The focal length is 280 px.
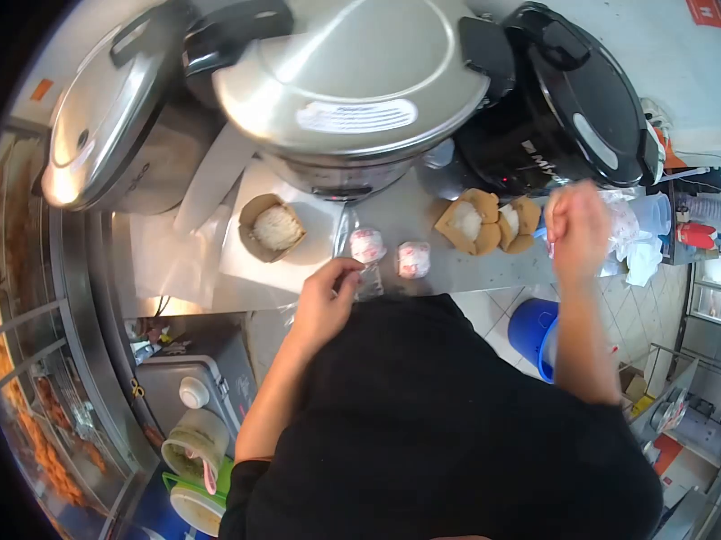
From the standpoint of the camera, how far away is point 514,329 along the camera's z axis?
5.451 ft

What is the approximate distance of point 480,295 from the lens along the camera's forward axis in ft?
4.785

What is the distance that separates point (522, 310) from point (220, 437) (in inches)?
70.85

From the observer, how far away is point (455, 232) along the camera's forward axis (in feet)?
2.022

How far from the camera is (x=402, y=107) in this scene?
26.2 centimetres

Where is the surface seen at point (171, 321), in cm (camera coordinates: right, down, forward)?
(-114.1, 28.6, 135.3)

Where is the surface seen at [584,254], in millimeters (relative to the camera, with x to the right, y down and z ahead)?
(217, -18, 206)

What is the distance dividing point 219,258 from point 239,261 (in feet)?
0.181

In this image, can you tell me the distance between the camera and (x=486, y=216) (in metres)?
0.598

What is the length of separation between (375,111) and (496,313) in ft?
5.232

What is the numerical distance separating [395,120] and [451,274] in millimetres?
494

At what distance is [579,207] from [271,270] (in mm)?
590

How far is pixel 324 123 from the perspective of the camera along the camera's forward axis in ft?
0.852

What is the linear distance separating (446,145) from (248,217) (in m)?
0.492

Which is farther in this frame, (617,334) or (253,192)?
(617,334)

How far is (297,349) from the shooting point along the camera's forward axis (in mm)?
371

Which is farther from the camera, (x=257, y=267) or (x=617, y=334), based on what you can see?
(x=617, y=334)

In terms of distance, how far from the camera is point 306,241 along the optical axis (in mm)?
618

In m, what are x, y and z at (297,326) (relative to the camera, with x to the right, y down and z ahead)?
(-0.093, 0.080, 0.390)

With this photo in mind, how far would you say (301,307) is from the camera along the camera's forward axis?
0.397 m
